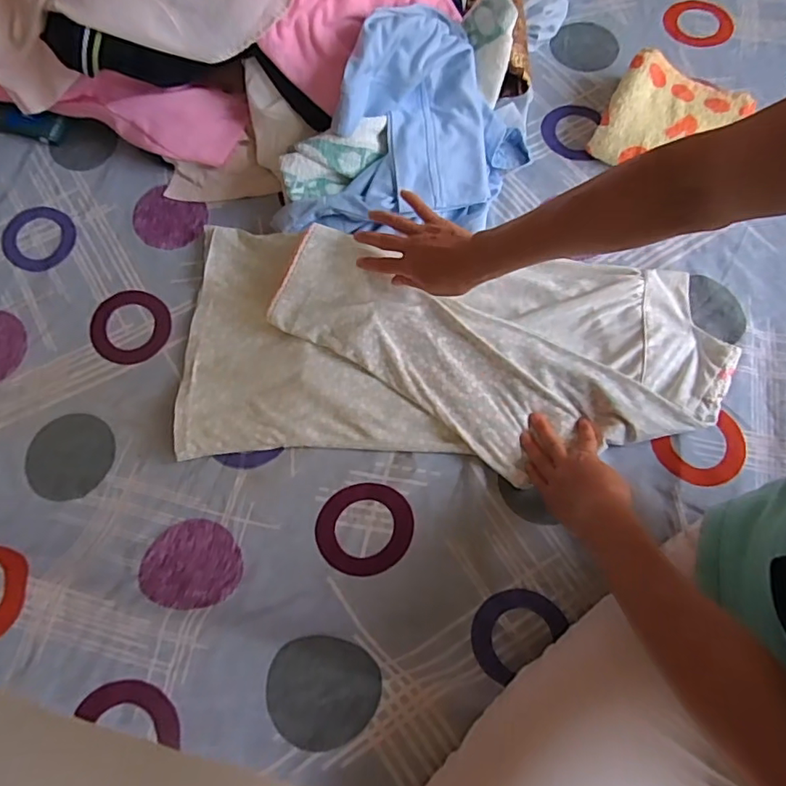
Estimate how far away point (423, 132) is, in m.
0.548
